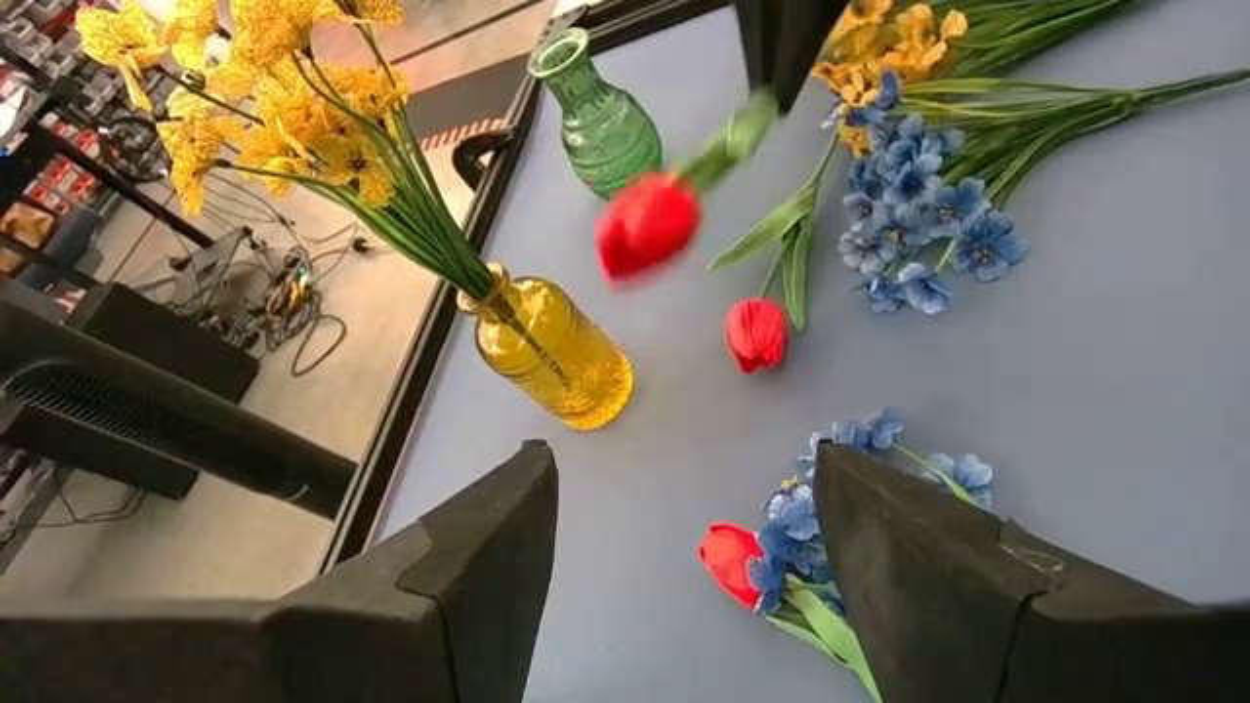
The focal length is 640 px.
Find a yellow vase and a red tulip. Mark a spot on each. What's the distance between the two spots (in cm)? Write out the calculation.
Yellow vase: at (543, 348), depth: about 36.7 cm
Red tulip: at (756, 315), depth: about 36.8 cm
Gap across the image: about 12.5 cm
Depth gap = 36.8 - 36.7 = 0.1 cm
Distance = sqrt(gap across the image^2 + depth gap^2) = sqrt(12.5^2 + 0.1^2) = 12.5 cm
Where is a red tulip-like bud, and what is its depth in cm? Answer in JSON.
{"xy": [731, 545], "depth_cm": 30.8}
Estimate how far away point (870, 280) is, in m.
0.377
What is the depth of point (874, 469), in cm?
9.2
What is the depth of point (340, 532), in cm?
47.6
